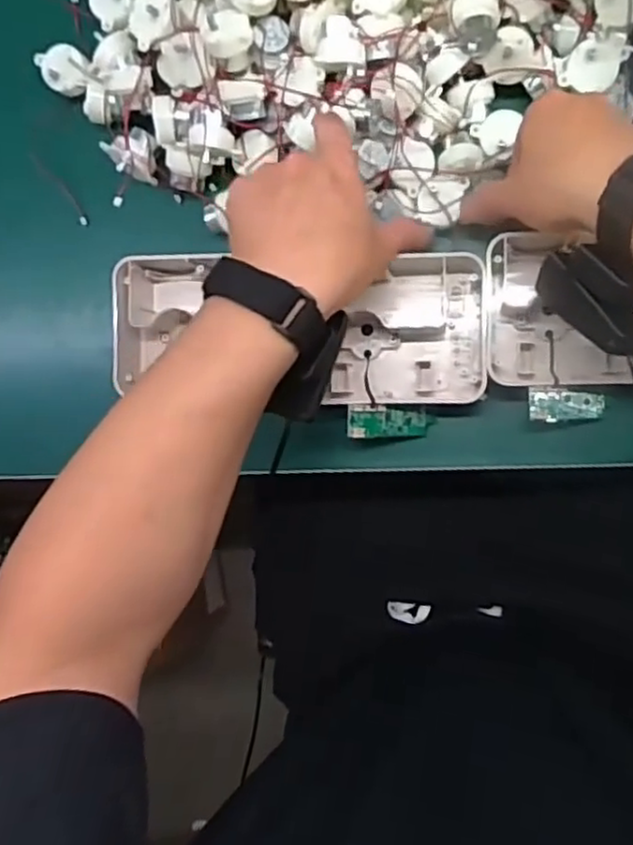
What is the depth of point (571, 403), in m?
0.45
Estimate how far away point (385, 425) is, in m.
0.46
